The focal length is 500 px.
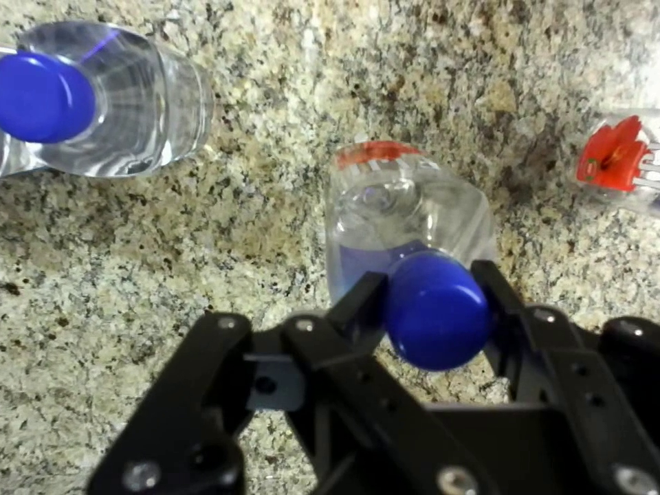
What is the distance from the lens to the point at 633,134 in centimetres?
30.2

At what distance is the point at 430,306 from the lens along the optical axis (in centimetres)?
13.8

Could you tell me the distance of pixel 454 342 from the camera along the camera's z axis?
141 mm

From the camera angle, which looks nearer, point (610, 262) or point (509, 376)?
point (509, 376)

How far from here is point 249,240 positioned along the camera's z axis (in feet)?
1.207

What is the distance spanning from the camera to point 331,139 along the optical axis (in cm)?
35.3

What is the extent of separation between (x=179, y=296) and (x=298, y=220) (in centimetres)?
10.6

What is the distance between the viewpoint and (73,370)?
38.6cm

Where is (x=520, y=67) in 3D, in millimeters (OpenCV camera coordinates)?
(131, -125, 348)

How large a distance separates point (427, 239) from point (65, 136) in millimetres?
133

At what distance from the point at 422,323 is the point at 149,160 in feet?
0.487

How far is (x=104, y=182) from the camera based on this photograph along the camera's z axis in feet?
1.152

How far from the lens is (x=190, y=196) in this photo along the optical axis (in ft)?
1.173

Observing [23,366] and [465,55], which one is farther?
[23,366]

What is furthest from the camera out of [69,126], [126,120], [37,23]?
[37,23]

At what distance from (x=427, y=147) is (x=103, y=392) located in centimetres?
30.7

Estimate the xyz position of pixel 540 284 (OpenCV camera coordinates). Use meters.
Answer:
(0.163, 0.029, 0.390)
